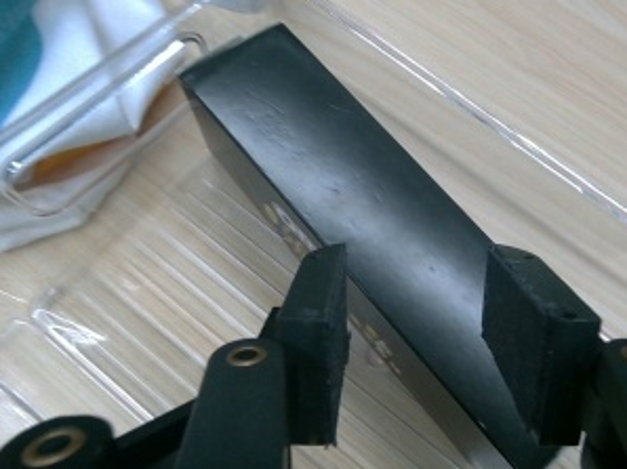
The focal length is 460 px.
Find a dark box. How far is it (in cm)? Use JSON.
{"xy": [333, 181], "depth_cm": 16.3}
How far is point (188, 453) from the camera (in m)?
0.051
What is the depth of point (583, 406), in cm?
7.5
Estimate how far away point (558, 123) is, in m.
0.261
